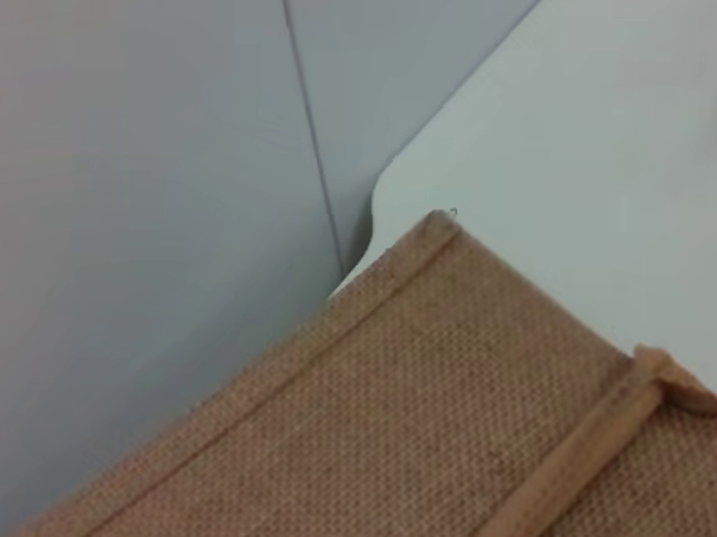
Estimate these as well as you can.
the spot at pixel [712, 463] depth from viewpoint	27.6 centimetres
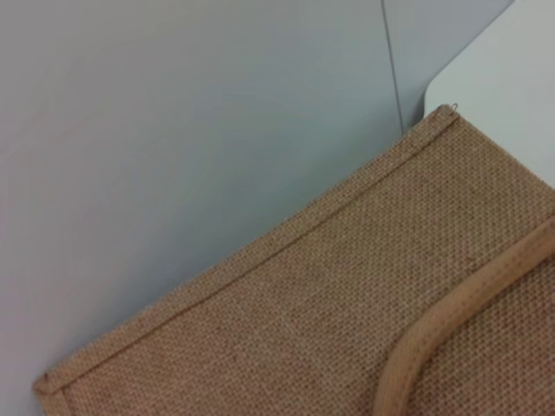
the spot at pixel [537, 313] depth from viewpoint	20.3 centimetres
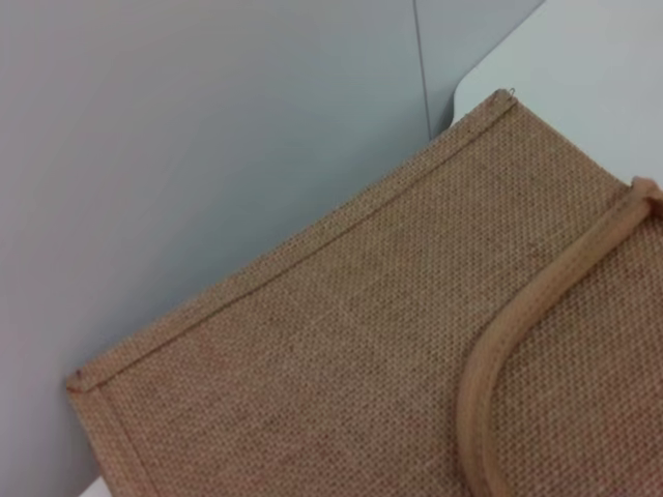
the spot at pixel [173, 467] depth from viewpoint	23.2 centimetres
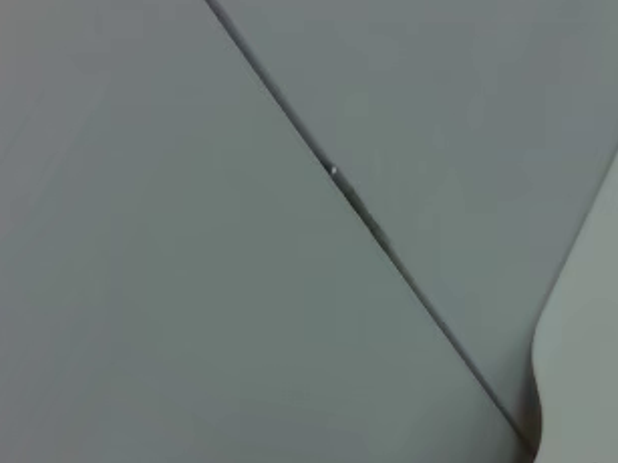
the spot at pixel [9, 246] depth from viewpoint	31.6 centimetres
